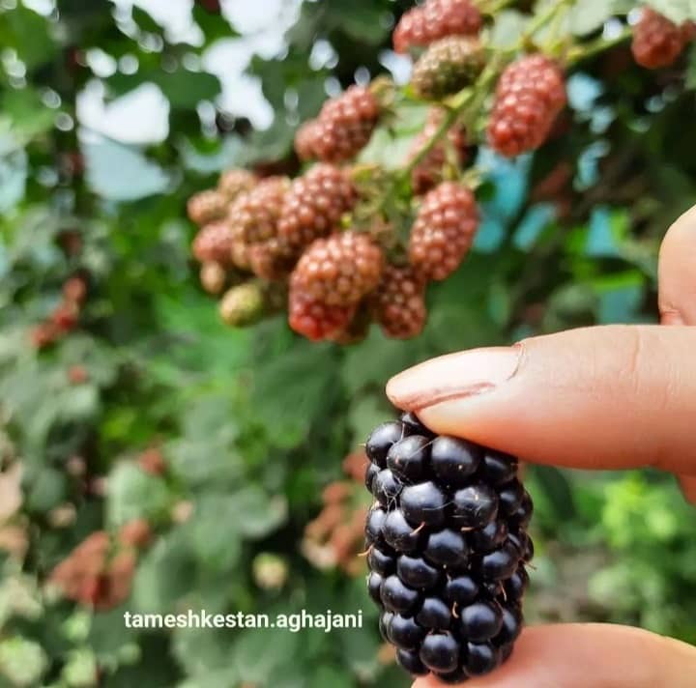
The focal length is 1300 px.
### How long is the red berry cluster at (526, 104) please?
Best guess, 0.9 in.

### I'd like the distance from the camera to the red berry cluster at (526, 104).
I'd say 11.4 in.

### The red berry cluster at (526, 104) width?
My estimate is 0.6 in.

